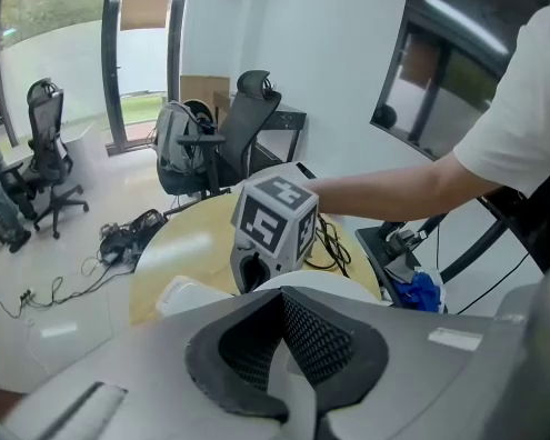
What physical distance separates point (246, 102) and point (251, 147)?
0.338m

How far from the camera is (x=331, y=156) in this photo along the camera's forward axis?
1.176m

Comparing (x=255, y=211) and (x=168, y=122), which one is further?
(x=168, y=122)

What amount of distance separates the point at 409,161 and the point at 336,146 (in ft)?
1.721

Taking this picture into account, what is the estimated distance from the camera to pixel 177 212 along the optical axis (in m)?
1.198

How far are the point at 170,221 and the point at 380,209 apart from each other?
477mm

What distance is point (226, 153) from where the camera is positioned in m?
1.097

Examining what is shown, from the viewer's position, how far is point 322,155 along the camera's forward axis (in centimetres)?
124.1

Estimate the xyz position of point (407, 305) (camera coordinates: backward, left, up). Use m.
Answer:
(-0.462, -0.443, -0.302)

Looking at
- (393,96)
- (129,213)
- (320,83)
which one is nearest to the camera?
(393,96)

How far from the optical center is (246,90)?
89.6 centimetres

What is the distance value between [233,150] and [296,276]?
1036 millimetres

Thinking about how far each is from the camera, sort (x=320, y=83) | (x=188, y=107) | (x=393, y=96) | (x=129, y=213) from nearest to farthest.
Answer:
(x=393, y=96), (x=188, y=107), (x=320, y=83), (x=129, y=213)

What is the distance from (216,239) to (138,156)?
2.318 m

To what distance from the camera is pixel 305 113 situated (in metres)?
1.188

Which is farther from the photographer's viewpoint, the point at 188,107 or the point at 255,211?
the point at 188,107

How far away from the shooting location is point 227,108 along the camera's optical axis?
4.439 feet

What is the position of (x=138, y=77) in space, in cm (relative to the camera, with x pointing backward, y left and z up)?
(-126.5, 171.4, 169.7)

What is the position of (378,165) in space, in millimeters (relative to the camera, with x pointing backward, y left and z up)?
(-921, -654, 332)

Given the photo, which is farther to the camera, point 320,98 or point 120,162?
point 120,162

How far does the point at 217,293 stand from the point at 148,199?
67.43 inches

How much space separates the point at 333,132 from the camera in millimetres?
1084

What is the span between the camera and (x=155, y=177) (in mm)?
1586
